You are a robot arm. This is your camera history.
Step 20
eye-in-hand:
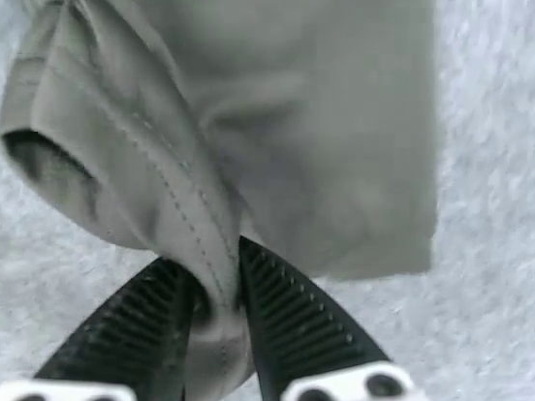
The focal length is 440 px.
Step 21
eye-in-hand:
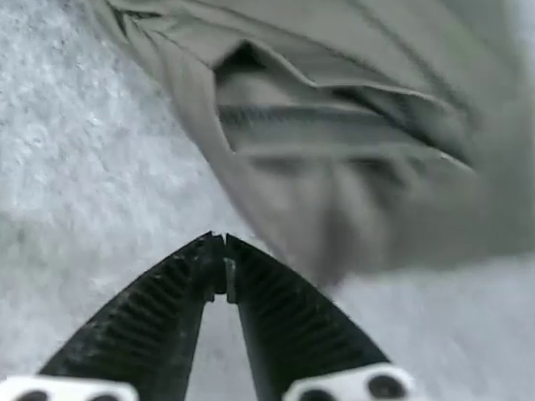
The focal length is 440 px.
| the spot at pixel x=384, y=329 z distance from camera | 0.228 metres. |
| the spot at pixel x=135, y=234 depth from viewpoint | 0.195 metres. |
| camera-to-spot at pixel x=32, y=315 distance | 0.215 metres. |
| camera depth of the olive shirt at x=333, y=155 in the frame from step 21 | 0.174 metres. |
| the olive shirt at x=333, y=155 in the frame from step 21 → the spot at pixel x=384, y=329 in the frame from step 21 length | 0.104 metres. |
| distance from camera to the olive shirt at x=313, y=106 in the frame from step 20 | 0.167 metres. |
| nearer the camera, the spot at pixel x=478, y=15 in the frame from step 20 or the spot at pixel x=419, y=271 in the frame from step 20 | The spot at pixel x=478, y=15 in the frame from step 20. |
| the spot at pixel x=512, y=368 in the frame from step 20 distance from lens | 0.282 metres. |
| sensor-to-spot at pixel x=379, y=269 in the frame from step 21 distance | 0.208 metres. |
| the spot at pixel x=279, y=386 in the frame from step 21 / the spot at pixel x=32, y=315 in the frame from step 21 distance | 0.179 metres. |
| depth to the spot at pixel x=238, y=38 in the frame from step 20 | 0.152 metres. |
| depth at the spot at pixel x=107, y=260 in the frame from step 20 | 0.204 metres. |
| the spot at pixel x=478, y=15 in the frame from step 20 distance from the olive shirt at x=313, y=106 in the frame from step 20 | 0.072 metres. |
